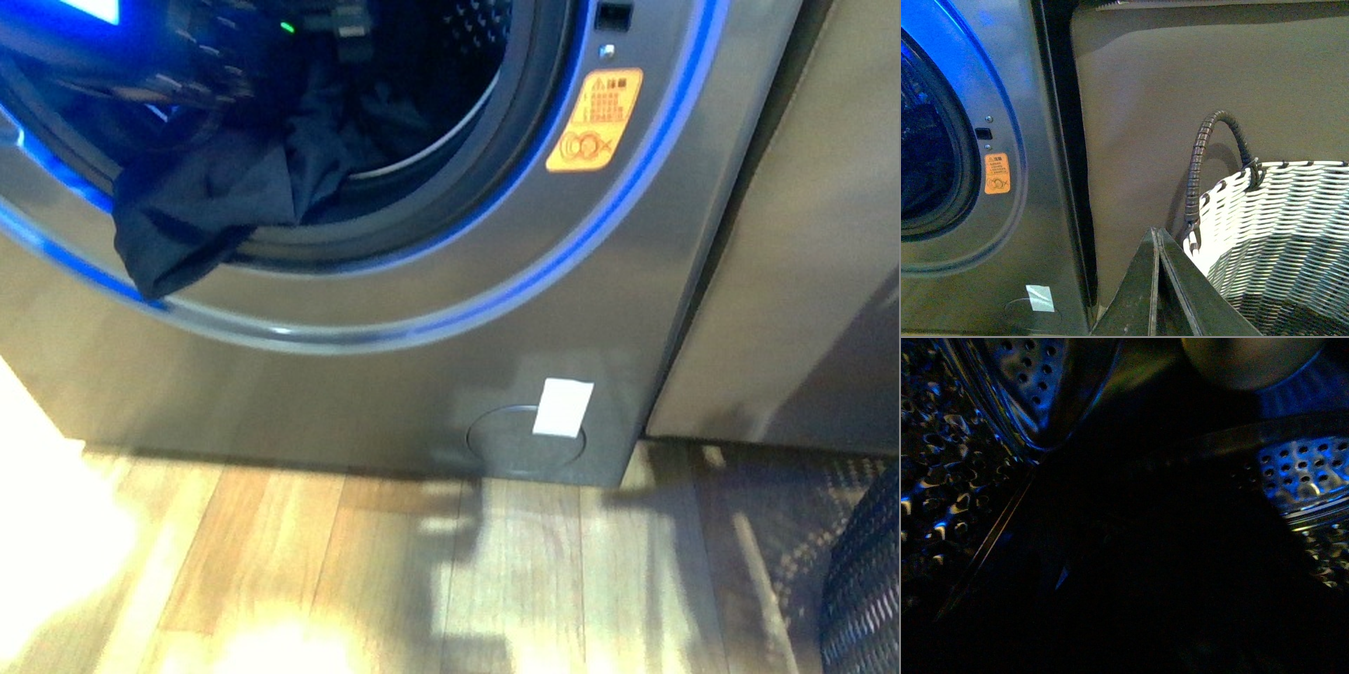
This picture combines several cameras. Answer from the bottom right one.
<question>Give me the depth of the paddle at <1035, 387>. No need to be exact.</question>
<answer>Maybe 28cm.</answer>
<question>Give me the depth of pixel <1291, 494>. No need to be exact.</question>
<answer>Maybe 32cm.</answer>
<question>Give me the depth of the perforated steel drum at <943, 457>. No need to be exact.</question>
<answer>Maybe 24cm.</answer>
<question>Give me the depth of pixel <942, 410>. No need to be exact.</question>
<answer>Maybe 25cm.</answer>
